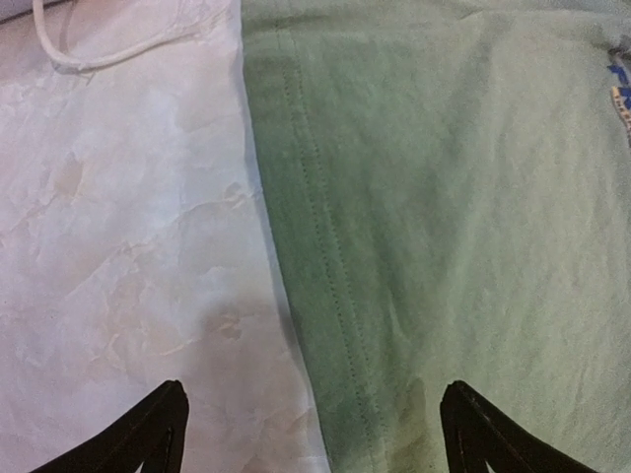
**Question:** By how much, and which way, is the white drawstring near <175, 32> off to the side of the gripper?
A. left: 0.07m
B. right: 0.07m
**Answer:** A.

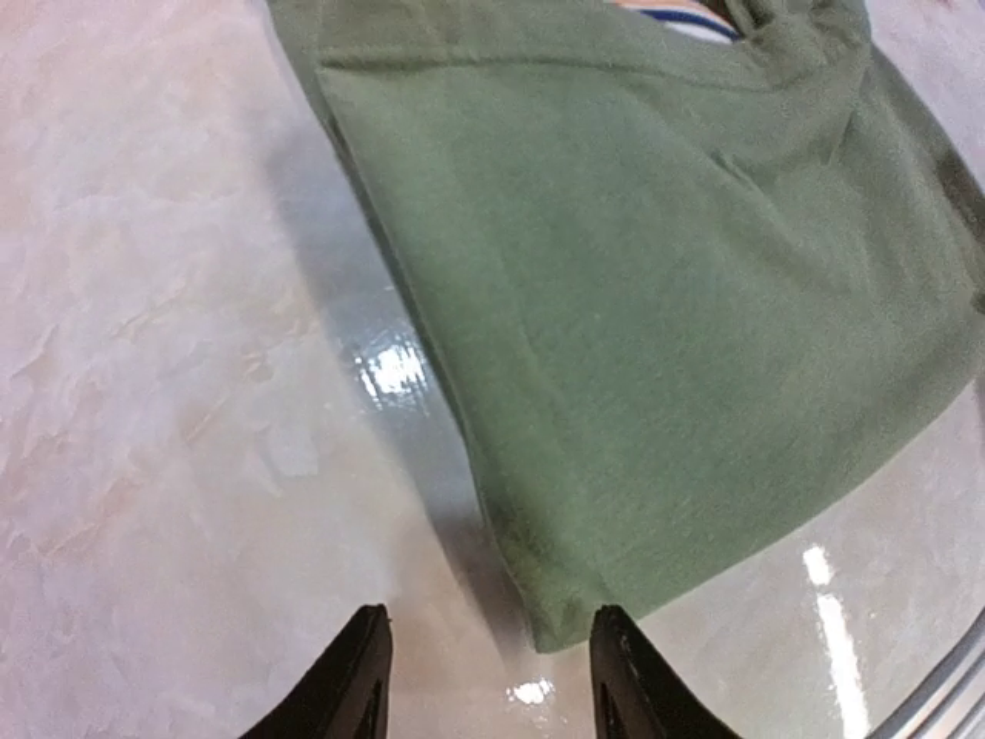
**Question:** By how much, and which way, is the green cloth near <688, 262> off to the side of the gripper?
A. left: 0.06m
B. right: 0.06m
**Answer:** B.

